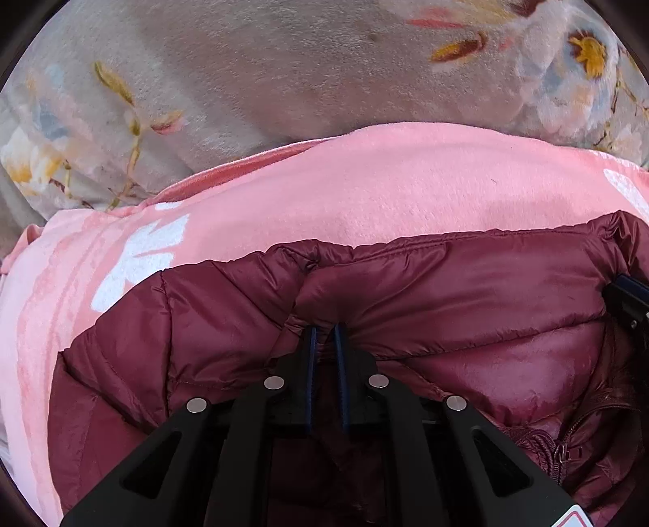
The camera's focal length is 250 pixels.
Operator: With the maroon puffer jacket at x=446, y=292 as zero, what's the depth of point x=289, y=148? (Unit: inches) Roughly is fine.
Robot: It's 4 inches farther away.
Operator: With point x=508, y=220 as zero, what's the depth of point x=430, y=141? (Unit: inches) Roughly is fine.
Robot: It's 2 inches farther away.
Operator: With point x=461, y=361 as zero, what's the depth of the grey floral bedspread at x=243, y=73? (Unit: inches) Roughly is fine.
Robot: It's 2 inches farther away.
Operator: Camera-to-pink blanket at x=365, y=182 range? (Unit: inches) Roughly is fine.
Robot: Maybe 6 inches.
